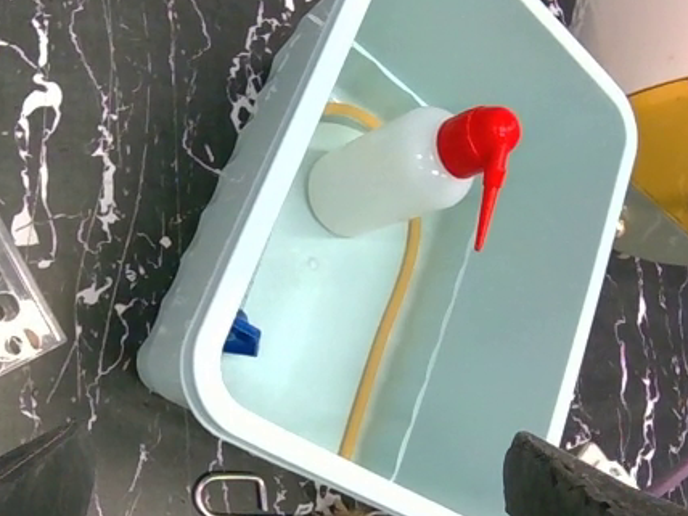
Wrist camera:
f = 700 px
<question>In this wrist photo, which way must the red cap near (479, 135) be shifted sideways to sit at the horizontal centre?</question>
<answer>Left.</answer>
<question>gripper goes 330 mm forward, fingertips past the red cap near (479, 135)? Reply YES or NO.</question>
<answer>YES.</answer>
